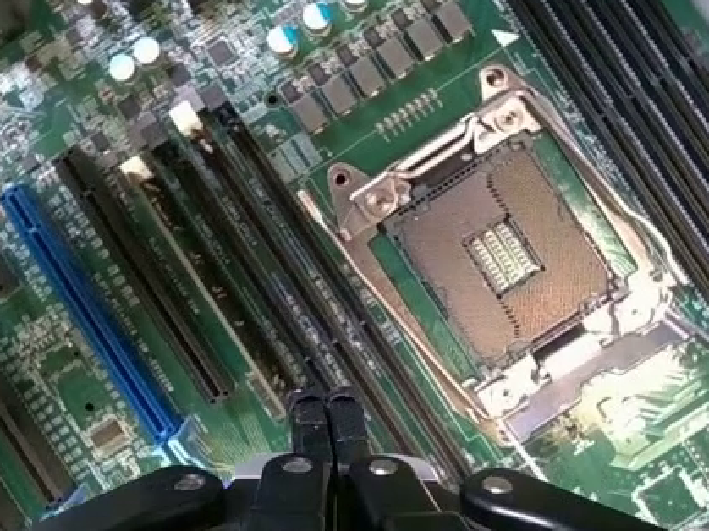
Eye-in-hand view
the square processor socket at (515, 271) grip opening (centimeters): 4.9
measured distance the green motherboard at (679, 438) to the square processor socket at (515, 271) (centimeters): 7.3
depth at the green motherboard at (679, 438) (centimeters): 20.4
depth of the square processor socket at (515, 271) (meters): 0.205
